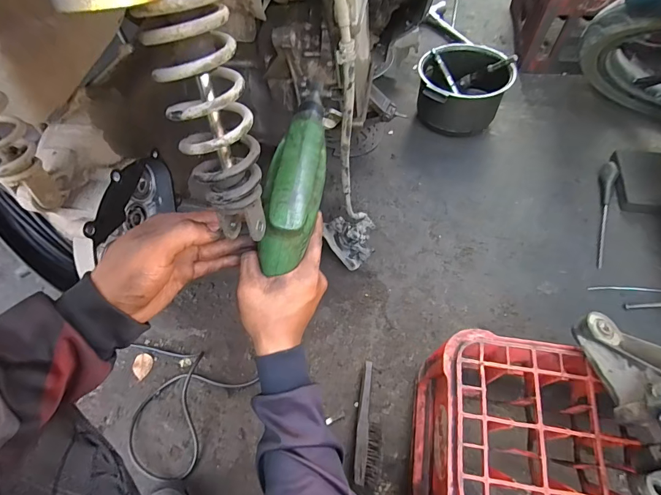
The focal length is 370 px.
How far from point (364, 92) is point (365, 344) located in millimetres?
474

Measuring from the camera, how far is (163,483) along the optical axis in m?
0.621

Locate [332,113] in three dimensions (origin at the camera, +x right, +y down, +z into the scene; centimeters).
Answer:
(0.2, -19.1, 52.7)

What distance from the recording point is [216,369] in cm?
73.2

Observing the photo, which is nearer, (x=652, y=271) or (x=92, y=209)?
(x=92, y=209)

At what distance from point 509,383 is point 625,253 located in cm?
44.5

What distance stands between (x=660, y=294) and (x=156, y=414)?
1.017m

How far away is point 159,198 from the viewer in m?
0.516

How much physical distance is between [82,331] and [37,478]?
0.124 m

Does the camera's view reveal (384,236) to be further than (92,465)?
Yes

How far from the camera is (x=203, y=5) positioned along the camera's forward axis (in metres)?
0.199

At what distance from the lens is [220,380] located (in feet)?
2.366

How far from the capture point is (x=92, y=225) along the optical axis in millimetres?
384

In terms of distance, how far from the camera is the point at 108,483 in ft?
1.098

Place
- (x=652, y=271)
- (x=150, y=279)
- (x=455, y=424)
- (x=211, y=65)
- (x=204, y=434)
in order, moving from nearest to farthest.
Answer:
(x=211, y=65), (x=150, y=279), (x=455, y=424), (x=204, y=434), (x=652, y=271)

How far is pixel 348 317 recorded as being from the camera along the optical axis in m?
0.782

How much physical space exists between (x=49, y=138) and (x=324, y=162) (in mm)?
309

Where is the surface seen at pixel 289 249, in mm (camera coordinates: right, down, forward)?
(-39, 1, 351)

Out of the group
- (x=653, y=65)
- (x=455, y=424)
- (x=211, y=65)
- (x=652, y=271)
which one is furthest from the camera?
(x=653, y=65)

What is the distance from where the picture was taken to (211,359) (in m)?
0.743

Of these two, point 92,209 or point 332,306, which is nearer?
point 92,209

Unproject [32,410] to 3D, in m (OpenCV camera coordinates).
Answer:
(-0.214, 0.117, 0.265)

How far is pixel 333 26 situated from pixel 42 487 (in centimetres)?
55.3
